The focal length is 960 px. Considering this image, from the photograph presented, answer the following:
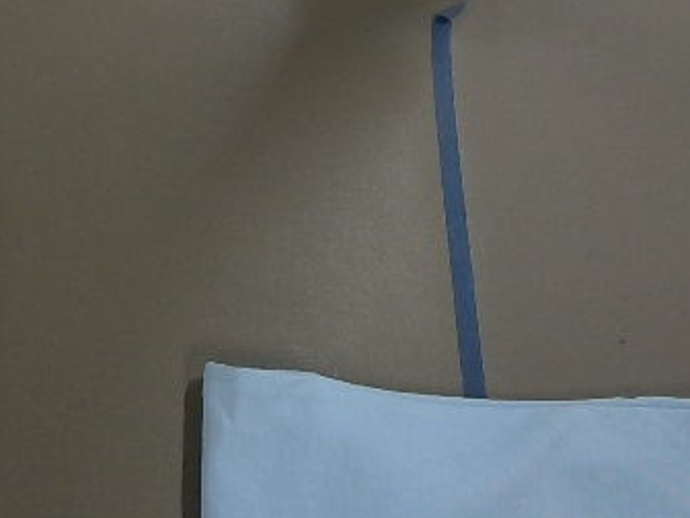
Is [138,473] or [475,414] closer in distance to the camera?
[138,473]

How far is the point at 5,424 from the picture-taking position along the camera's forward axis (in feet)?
1.057

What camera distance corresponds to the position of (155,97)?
0.392 m

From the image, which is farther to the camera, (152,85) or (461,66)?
(461,66)

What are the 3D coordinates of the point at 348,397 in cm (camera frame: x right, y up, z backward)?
(0.1, -5.3, -37.0)

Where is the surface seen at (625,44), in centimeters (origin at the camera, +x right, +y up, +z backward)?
(14.5, 11.2, -50.4)

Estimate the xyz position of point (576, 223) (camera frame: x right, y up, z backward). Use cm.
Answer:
(10.4, 1.7, -44.6)

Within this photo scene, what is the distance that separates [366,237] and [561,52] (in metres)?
0.159

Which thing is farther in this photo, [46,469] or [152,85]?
[152,85]

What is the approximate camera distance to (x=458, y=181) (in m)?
0.432

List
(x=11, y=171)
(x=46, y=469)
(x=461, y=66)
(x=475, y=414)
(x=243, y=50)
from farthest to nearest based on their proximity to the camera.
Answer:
1. (x=461, y=66)
2. (x=243, y=50)
3. (x=475, y=414)
4. (x=11, y=171)
5. (x=46, y=469)

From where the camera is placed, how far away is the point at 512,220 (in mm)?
434

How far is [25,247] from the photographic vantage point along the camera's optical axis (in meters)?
0.348

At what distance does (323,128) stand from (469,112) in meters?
0.076

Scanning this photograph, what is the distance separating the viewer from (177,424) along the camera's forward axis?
0.344 meters

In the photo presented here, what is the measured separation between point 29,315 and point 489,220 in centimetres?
20.3

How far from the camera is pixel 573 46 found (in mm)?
490

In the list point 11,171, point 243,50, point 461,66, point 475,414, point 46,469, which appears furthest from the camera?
point 461,66

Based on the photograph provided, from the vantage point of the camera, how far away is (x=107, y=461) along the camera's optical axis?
33.1cm

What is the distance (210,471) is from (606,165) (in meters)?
0.244

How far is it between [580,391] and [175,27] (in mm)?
231

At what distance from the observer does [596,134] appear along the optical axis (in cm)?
47.2

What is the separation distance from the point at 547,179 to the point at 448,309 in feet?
0.291
